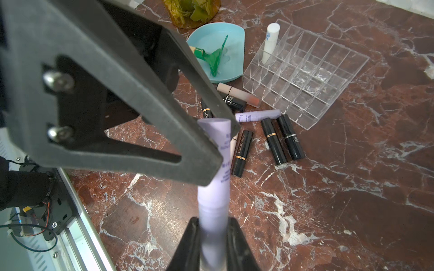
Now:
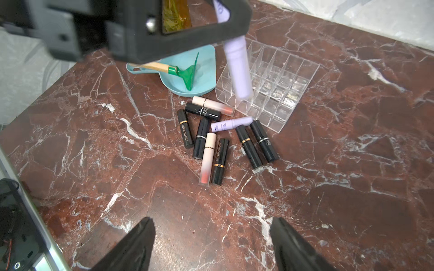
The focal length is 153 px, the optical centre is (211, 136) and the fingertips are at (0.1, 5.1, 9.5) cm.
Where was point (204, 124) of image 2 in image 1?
[227, 113]
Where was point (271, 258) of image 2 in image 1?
[286, 254]
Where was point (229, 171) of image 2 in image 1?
[250, 164]
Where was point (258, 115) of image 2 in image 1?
[287, 109]
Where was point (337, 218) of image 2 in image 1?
[362, 225]
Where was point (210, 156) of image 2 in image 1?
[231, 147]
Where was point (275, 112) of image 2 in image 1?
[306, 107]
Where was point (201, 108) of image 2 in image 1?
[226, 96]
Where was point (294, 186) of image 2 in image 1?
[318, 188]
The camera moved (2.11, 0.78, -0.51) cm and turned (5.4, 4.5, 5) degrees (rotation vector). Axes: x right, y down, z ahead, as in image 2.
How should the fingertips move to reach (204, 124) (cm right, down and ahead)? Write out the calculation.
In image 1: (227, 113)
Lens distortion: small
With the camera's turn undone = (227, 113) rotated by (-5.4, -4.5, -5) degrees = (213, 127)
Disparity in x = 213 - 204 = 9 px, too small to triangulate
Estimated depth ≈ 30.2 cm
Right of the camera ≈ -1.6 cm
Down from the camera ≈ -2.2 cm
From the fingertips = (right, down, depth) - fingertips = (-1.6, -2.2, 30.2) - (0.1, 5.1, 9.5) = (-1.7, -7.3, 20.7) cm
If I closed now, would that point be between the fingertips? no
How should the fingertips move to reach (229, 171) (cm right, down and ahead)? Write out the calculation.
In image 1: (250, 164)
Lens distortion: small
With the camera's turn undone = (250, 164) rotated by (-5.4, -4.5, -5) degrees = (241, 176)
Disparity in x = 241 - 229 = 12 px
Pixels from centre = 241 - 211 = 30 px
Depth = (focal length × move right - pixels from centre × move ahead) / disparity = (153 × 2.11 - 30 × (-0.51)) / 12 = (322.83 - (-15.3)) / 12 = 338.13 / 12 = 28.2 cm
Right of the camera ≈ 3.3 cm
Down from the camera ≈ 6.0 cm
From the fingertips = (right, down, depth) - fingertips = (3.3, 6.0, 28.2) - (0.1, 5.1, 9.5) = (3.2, 0.9, 18.7) cm
If I closed now, would that point be between the fingertips? no
